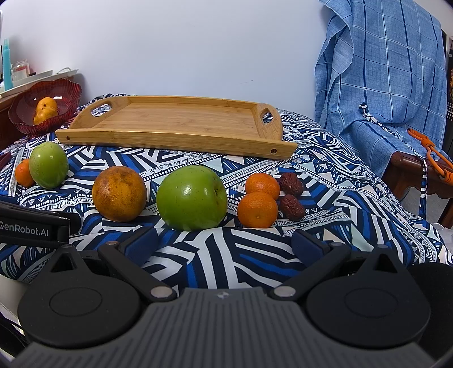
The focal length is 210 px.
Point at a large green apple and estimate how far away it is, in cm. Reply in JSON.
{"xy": [191, 198], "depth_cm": 15.1}
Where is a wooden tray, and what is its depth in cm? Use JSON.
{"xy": [214, 125], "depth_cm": 35.8}
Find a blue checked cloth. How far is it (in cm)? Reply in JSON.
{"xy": [382, 55], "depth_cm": 49.1}
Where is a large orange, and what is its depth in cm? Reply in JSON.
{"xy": [118, 193], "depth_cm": 15.7}
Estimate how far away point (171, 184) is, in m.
0.157
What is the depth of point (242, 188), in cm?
23.4
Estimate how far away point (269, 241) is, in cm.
15.3
